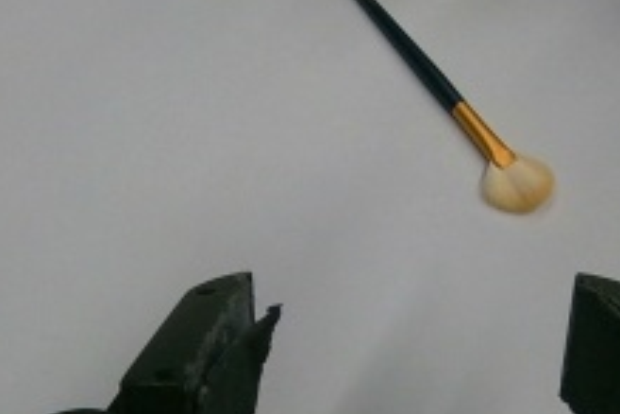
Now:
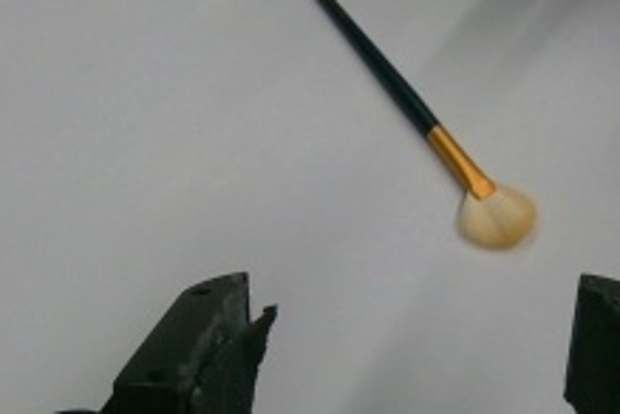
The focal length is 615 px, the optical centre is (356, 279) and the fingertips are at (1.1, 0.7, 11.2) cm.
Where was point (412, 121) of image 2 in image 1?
[438, 98]
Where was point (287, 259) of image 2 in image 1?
[300, 243]
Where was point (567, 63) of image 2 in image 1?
[582, 48]
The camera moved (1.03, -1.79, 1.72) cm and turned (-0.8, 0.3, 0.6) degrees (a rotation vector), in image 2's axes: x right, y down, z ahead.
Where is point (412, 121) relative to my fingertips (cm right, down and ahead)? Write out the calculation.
Same point in image 1: (438, 98)
Lens distortion: small
With the camera's turn undone = (438, 98) rotated by (0.8, -0.3, -0.6) degrees = (433, 88)
Parallax in y = 88 - 121 = -33 px
Pixels from centre = 88 - 279 = -191 px
Depth = (focal length * move down - pixels from centre * move ahead) / parallax = (615 * (-1.79) - (-191) * 1.72) / (-33) = (-1100.85 - (-328.52)) / (-33) = -772.33 / (-33) = 23.4 cm
Right of the camera = (x - centre x) * depth / focal length = (412 - 356) * 23.4 / 615 = 2.1 cm
Down from the camera = (y - centre y) * depth / focal length = (121 - 279) * 23.4 / 615 = -6.0 cm
Offset = (right, down, depth) - fingertips = (2.1, -6.0, 23.4) - (1.1, 0.7, 11.2) = (1.0, -6.7, 12.2) cm
Between the fingers? no
